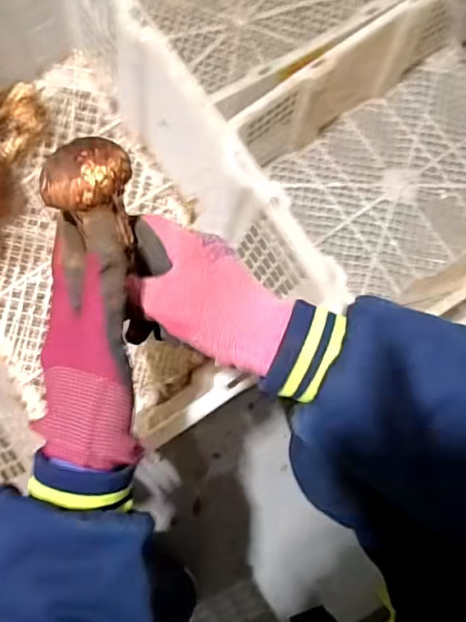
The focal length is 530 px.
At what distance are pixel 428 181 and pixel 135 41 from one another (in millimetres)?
539

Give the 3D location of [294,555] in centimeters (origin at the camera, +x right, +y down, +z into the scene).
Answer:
(8.9, 36.5, 77.2)

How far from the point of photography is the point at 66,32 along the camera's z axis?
602mm

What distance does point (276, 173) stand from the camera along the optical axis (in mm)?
851

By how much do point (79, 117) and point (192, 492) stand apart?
21.22 inches

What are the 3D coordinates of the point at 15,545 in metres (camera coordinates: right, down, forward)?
(-0.113, 0.122, 0.254)

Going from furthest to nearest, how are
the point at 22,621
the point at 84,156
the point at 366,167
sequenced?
the point at 366,167
the point at 84,156
the point at 22,621

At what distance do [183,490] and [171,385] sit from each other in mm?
259

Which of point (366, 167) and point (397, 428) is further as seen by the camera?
point (366, 167)

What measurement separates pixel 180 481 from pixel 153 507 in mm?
56

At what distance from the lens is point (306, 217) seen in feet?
2.77

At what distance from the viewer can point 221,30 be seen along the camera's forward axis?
890 millimetres

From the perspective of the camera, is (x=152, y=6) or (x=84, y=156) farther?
(x=152, y=6)

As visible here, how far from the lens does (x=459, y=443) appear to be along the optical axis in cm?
28.4

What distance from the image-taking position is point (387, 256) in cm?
84.9

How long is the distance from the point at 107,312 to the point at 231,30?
755 mm

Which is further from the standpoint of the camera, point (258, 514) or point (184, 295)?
point (258, 514)

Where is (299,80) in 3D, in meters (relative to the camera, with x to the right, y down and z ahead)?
(0.080, -0.295, 0.720)

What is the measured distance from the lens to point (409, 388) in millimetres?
289

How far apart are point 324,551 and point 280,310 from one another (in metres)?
0.59

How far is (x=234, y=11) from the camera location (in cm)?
90.0

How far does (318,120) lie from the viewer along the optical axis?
33.21 inches

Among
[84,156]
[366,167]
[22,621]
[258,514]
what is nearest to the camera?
[22,621]
